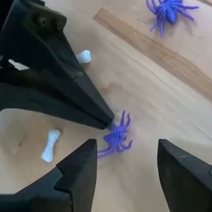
1. side-to-side offset of the purple spider at 116,137 from fingertips
left 0.8cm
2. Would moving the gripper 1cm in its pointing direction leave it still before the purple spider at 116,137?
yes
